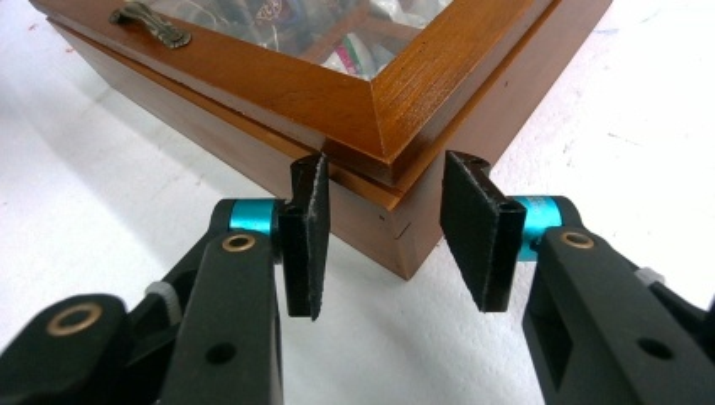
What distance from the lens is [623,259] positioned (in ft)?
0.22

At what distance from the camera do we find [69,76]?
0.921 ft

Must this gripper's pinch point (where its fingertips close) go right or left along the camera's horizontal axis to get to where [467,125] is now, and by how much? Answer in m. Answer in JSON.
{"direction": "right", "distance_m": 0.021}

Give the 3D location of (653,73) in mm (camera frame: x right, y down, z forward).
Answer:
(134, -58, 164)

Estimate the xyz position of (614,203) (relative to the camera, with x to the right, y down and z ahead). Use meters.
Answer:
(0.095, 0.001, 0.134)

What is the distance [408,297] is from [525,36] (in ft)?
0.30

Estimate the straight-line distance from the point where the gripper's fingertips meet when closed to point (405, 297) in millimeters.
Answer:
34

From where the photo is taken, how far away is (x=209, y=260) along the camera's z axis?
0.213 ft

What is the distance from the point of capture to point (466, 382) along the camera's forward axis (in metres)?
0.11

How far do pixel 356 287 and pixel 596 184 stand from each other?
3.94 inches

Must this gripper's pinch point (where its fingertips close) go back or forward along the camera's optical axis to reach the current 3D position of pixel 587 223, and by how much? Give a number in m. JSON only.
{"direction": "forward", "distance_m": 0.020}

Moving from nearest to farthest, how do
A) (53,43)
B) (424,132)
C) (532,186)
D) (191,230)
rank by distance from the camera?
(424,132), (532,186), (191,230), (53,43)

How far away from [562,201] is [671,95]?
0.12 m

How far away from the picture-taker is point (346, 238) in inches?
5.57

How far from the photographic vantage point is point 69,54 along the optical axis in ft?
0.99

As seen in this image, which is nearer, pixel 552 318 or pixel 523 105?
pixel 552 318

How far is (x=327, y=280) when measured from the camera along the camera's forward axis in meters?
0.14

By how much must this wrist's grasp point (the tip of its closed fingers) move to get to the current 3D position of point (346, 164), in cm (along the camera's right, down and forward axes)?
(-1.1, -1.6, -2.1)

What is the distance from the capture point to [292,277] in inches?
2.93

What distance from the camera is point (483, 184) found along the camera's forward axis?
8.1cm

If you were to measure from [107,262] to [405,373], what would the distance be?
0.474 feet

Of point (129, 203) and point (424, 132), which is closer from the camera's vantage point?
point (424, 132)

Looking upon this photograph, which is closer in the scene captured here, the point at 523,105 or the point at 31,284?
the point at 523,105

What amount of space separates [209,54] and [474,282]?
0.350 ft

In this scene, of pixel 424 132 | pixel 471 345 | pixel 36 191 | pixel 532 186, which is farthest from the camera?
pixel 36 191

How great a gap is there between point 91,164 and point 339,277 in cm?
17.3

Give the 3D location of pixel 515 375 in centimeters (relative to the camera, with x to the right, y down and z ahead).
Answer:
(4.8, 5.3, 11.1)
